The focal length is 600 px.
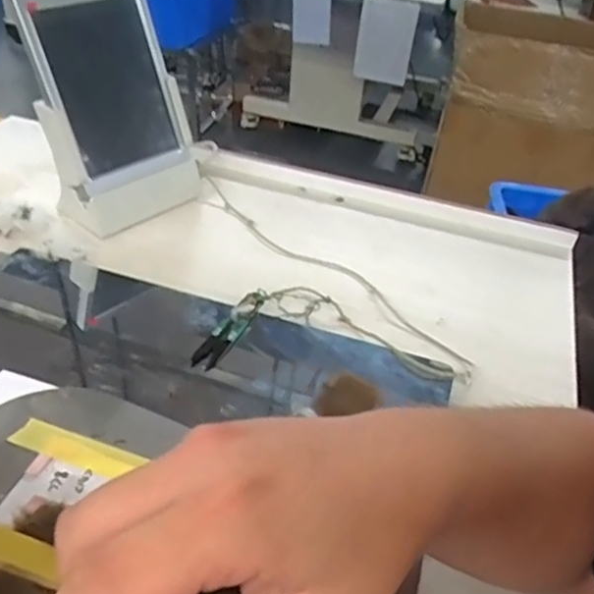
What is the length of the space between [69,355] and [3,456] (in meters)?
0.102

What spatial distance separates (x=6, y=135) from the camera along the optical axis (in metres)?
0.833

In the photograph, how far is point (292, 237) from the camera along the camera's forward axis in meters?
0.707

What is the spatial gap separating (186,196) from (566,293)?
1.538 ft

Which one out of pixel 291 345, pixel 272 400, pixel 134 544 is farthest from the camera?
pixel 291 345

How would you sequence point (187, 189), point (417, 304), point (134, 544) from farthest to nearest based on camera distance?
1. point (187, 189)
2. point (417, 304)
3. point (134, 544)

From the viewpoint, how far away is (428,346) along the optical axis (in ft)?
1.885

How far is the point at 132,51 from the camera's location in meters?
0.674

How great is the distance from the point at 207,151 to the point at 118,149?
167 mm

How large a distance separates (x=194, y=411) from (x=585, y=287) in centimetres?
55.9

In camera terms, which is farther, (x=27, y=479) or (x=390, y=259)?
(x=390, y=259)

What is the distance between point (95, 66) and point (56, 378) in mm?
346

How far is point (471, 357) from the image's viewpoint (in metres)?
0.578

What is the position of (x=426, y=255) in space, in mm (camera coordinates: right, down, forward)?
(153, -48, 709)

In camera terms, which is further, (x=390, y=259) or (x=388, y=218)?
(x=388, y=218)

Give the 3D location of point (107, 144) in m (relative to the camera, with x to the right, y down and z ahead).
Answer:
(-0.207, -0.166, 0.665)

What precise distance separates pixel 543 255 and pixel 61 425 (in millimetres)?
561

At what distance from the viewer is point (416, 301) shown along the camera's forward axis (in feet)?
2.067

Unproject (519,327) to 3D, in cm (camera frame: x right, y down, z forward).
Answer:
(23.6, 3.3, 63.4)

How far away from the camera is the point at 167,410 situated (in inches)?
18.71

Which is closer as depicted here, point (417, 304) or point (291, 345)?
point (291, 345)

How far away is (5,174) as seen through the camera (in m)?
0.772

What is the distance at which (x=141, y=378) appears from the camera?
501 mm
